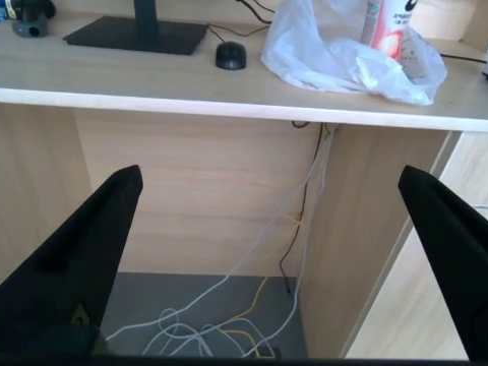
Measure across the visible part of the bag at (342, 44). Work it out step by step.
Real size ≈ 29.4 cm
Edges: (269, 34), (441, 59)
Apparent size = √((441 - 269)² + (59 - 34)²) = 174 px
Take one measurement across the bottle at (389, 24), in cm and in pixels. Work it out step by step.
Real size ≈ 5.5 cm
Edges: (366, 17), (404, 29)
Apparent size = √((404 - 366)² + (29 - 17)²) = 40 px
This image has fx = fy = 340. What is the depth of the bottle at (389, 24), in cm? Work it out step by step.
Depth = focal length × real size / apparent size = 340 × 5.5 / 40 = 46.8 cm
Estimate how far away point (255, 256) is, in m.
1.308
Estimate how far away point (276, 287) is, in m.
1.324
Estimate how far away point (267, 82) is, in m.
0.499
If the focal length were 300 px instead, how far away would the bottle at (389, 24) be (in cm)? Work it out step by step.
Depth = focal length × real size / apparent size = 300 × 5.5 / 40 = 41.2 cm
